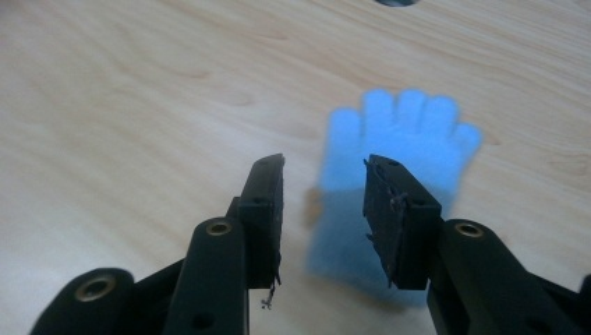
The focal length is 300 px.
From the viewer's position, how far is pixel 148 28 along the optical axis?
0.238 metres

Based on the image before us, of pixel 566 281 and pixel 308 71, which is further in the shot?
pixel 308 71

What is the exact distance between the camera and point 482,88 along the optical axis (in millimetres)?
205

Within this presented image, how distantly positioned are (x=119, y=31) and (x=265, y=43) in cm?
11.7

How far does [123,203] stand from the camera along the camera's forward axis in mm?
170

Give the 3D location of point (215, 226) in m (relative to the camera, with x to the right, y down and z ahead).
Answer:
(-0.019, 0.014, 0.074)

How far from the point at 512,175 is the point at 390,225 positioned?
13.6 cm

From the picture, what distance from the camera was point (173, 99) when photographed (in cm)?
20.4

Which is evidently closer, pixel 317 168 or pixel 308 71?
pixel 317 168

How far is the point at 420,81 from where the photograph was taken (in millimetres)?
209

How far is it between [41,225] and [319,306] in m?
0.156

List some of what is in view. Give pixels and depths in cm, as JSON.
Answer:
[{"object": "blue glove", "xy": [410, 131], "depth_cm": 17.7}]

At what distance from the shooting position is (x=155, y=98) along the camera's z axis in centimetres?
20.5

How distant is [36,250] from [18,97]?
0.385 feet

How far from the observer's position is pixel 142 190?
173 millimetres

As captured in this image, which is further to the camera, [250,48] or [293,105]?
[250,48]

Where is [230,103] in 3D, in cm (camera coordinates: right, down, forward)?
(-4.3, -4.2, 20.2)

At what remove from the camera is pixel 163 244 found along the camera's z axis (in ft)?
0.521
